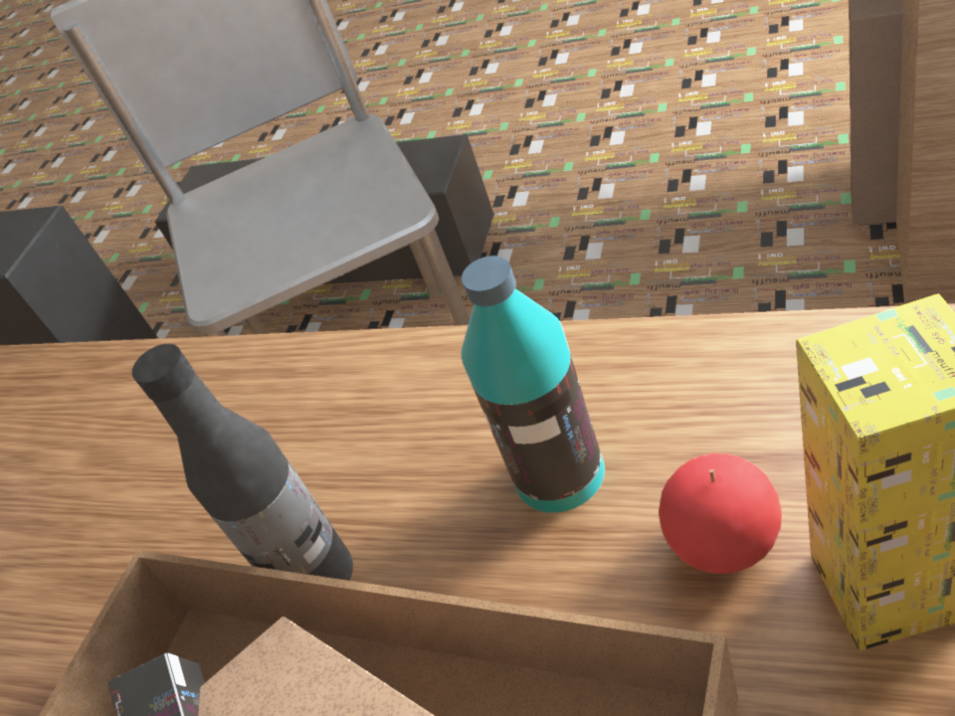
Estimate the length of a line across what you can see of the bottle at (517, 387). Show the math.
Real span ~ 6.4 cm
Opposite edges: (480, 403), (573, 364)
Span in the image = sqrt((573 - 480)**2 + (403 - 364)**2) = 101 px
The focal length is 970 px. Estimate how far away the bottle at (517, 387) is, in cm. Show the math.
Depth = focal length * real span / span in the image = 970 * 6.4 / 101 = 61.5 cm
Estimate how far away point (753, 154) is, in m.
2.172
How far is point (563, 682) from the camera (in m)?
0.593
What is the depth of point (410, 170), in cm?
166.4
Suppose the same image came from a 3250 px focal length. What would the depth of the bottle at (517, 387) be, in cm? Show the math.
Depth = focal length * real span / span in the image = 3250 * 6.4 / 101 = 205.9 cm
